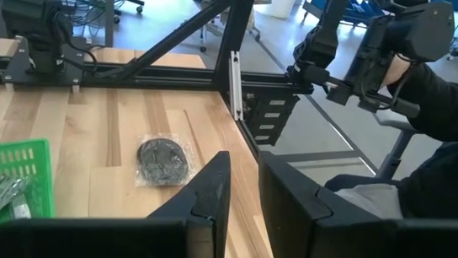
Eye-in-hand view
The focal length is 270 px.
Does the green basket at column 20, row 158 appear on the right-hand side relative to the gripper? No
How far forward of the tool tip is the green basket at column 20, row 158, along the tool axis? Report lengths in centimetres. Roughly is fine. 21 cm along the approach axis.
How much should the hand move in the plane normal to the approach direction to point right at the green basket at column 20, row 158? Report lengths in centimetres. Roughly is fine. You'd move 27 cm left and 11 cm down.
